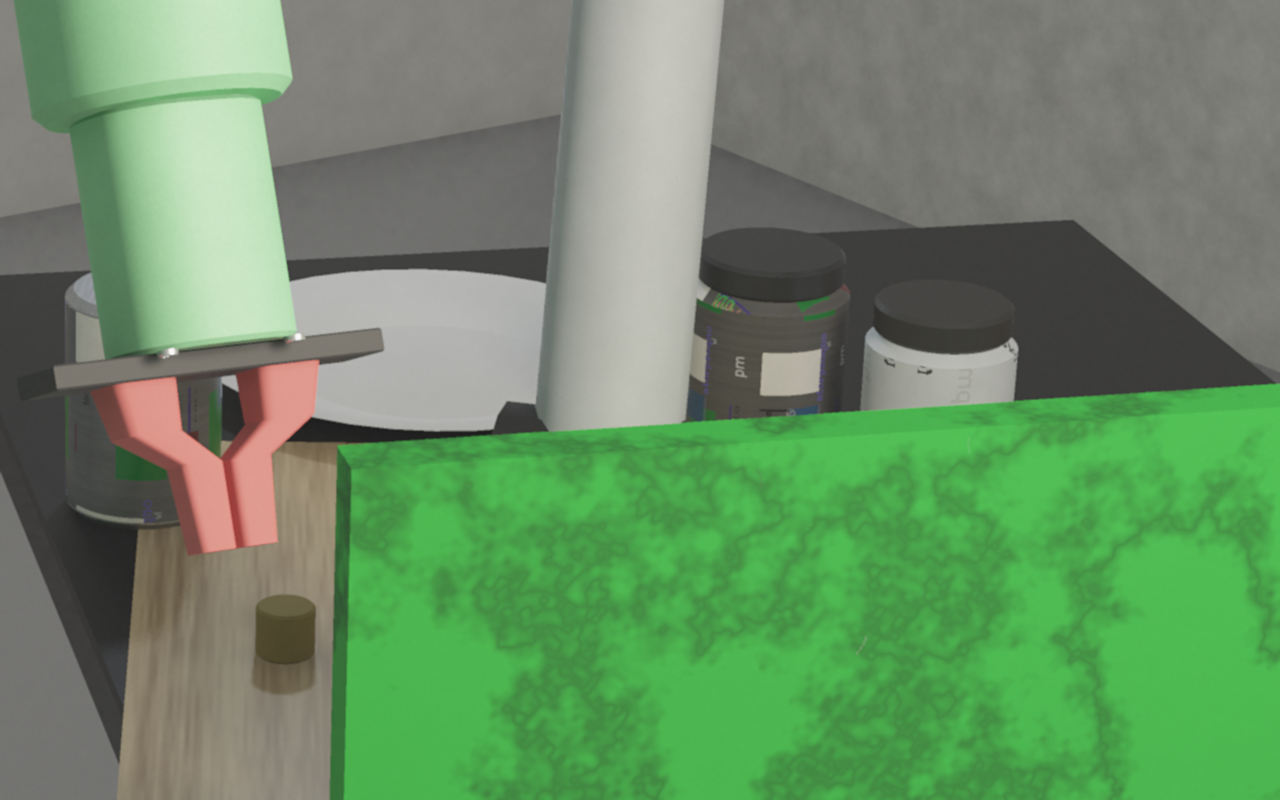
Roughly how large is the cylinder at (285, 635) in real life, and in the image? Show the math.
Actual size ≈ 3.1 cm
Edge pixels: (285, 594), (285, 663)
Size in the image = 663 - 594 = 69 px
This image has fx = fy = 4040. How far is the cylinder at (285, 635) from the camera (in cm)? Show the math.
Distance = focal length * actual size / size in the image = 4040 * 3.1 / 69 = 181.5 cm
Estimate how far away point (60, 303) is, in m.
2.210
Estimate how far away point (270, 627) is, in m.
1.774
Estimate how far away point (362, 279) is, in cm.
221.9
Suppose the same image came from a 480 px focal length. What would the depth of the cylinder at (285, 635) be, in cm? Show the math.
Distance = focal length * actual size / size in the image = 480 * 3.1 / 69 = 21.6 cm
